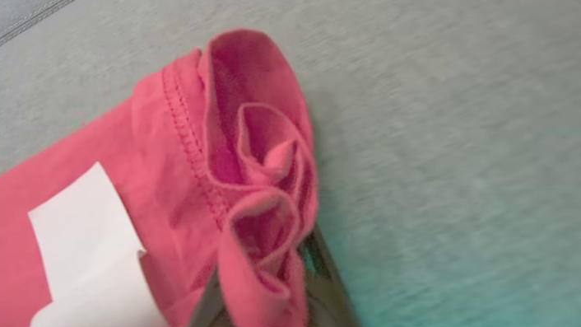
Quick one: the spot at [557, 12] nearer the lens than the white fabric tag located at [88, 258]? Reply YES or NO.
NO
Checking: how far is the spot at [433, 169] from my camera right now in millimeters? Number only.
104
The spot at [137, 296] from the white fabric tag located at [88, 258], distance in millimeters? Number only.
23
Depth to the spot at [409, 212], please. Report lengths in millimeters. Number only.
99
